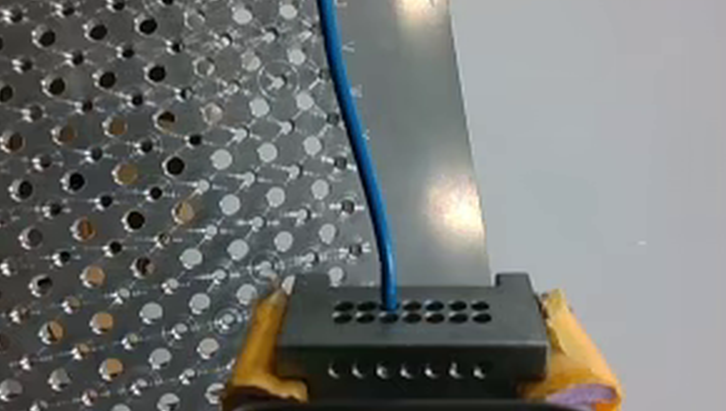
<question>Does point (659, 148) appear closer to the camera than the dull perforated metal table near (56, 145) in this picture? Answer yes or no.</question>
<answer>no</answer>
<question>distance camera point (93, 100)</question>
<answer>31.8 cm</answer>
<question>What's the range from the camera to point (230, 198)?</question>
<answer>32.9 cm</answer>
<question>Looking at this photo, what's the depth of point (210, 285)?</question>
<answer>32.8 cm</answer>
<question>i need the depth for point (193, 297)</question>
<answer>32.7 cm</answer>
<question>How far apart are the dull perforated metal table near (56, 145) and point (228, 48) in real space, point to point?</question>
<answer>8.1 cm</answer>
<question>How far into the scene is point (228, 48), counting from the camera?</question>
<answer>32.6 cm</answer>
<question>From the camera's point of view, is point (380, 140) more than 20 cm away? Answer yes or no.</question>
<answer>yes</answer>
